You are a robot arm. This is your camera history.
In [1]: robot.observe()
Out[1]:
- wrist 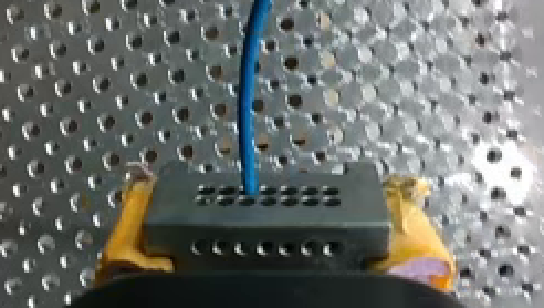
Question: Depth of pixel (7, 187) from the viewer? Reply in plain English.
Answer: The distance between the lens and pixel (7, 187) is 14.5 inches.

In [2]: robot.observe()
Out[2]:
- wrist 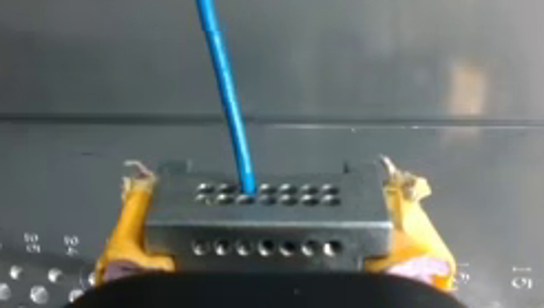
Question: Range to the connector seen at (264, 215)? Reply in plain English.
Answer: The distance between the camera and the connector seen at (264, 215) comes out to 4.4 inches.

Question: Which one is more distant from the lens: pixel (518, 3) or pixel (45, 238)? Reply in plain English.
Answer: Of pixel (518, 3) and pixel (45, 238), the more remote from the camera is pixel (45, 238).

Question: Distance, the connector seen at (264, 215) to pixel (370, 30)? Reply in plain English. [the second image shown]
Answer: The distance from the connector seen at (264, 215) to pixel (370, 30) is 6.0 inches.

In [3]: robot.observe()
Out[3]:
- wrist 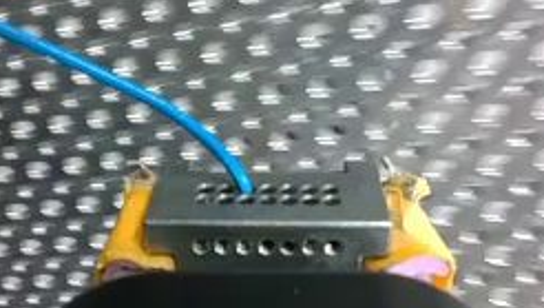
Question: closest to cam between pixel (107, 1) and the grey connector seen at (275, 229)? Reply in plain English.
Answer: Comparing how far pixel (107, 1) and the grey connector seen at (275, 229) are from the camera, the nearer is the grey connector seen at (275, 229).

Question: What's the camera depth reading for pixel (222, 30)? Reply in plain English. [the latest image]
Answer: From where the picture was taken, pixel (222, 30) is about 10.2 inches away.

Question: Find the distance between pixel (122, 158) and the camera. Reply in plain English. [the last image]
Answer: Along the camera's viewing axis, pixel (122, 158) is 11.7 inches out.

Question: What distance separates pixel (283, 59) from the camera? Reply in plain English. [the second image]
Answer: Pixel (283, 59) sits 10.3 inches from the camera.

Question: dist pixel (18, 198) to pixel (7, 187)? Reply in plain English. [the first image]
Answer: Pixel (18, 198) and pixel (7, 187) are 0.3 inches apart.

